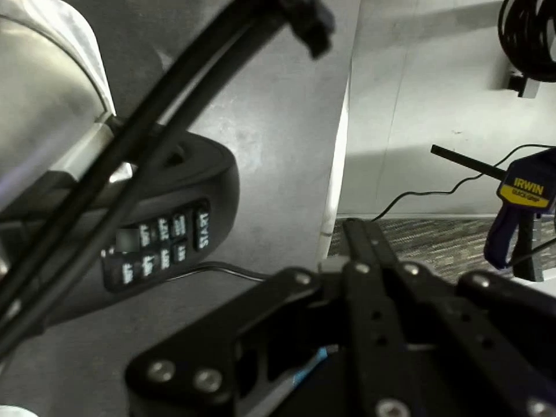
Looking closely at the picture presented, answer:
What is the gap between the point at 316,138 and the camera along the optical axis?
400 mm

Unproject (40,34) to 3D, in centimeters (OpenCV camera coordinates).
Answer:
(-16.1, -11.9, 29.4)

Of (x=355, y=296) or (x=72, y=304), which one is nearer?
(x=355, y=296)

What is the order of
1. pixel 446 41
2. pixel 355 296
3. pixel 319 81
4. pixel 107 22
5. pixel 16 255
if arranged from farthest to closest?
pixel 446 41 > pixel 319 81 > pixel 107 22 > pixel 16 255 > pixel 355 296

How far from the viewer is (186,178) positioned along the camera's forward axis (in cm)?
18.0

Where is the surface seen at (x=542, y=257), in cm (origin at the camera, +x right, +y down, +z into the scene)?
(28.7, 5.3, 45.5)

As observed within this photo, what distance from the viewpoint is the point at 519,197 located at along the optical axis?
45.2 cm

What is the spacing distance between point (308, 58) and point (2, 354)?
0.323 m

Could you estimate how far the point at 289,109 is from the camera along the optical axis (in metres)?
0.382

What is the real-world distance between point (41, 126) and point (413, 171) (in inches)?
59.07

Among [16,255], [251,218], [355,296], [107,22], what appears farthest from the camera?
[251,218]

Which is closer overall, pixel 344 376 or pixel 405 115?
pixel 344 376

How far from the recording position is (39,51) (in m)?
0.271

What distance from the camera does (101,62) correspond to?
32.2 centimetres

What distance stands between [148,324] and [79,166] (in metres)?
0.279

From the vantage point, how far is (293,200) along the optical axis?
420 mm

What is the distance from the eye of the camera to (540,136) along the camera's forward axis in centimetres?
166.4

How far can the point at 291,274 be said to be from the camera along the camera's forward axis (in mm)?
121

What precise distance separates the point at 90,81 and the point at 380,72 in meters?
1.203

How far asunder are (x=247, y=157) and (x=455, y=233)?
1537 mm

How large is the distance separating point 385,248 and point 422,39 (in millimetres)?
1413

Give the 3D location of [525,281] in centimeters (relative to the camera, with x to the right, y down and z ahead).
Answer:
(27.7, 8.2, 47.1)

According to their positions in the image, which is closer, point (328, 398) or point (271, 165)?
point (328, 398)
